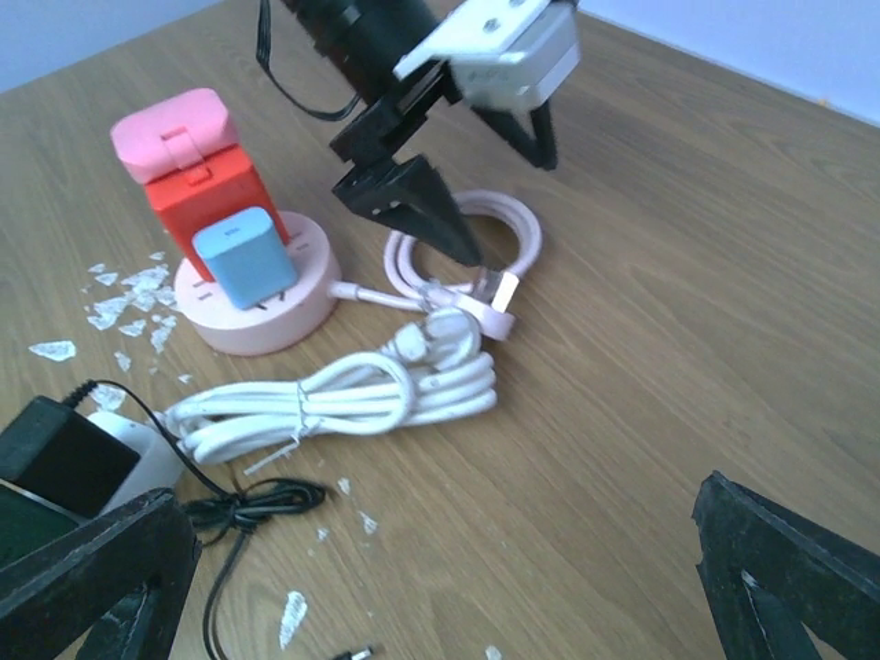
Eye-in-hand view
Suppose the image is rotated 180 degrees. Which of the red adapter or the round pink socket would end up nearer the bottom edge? the red adapter
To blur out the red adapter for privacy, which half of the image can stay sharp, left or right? right
